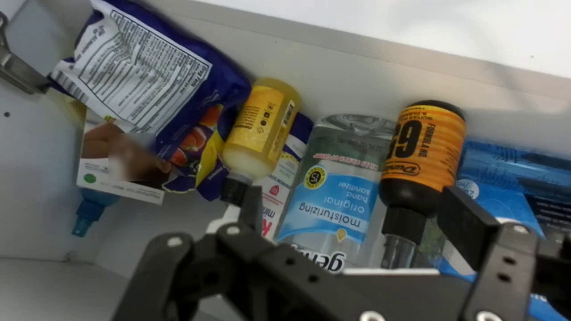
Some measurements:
Operator: Drag the metal hinge horizontally toward the nearest side edge of the frame. Which of its sides is at the front, right or left?
Robot: left
Operator: If the picture were mirrored vertically, on which side of the metal hinge would the yellow bottle located at (266, 115) show up, left or right?
Robot: right
